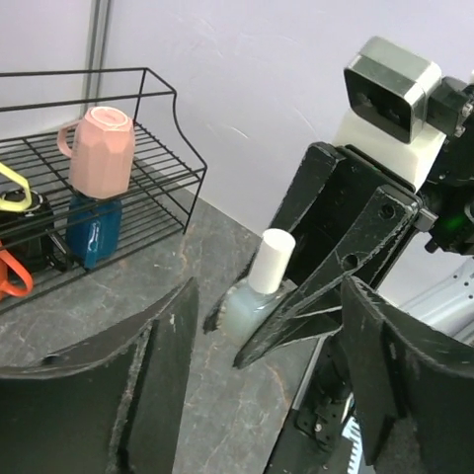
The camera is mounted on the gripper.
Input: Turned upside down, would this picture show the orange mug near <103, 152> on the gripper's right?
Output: yes
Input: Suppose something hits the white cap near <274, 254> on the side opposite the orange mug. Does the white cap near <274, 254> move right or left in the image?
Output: left
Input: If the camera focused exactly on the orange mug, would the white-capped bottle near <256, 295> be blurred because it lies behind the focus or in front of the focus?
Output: in front of the focus
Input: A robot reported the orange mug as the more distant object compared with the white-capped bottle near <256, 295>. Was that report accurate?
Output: yes
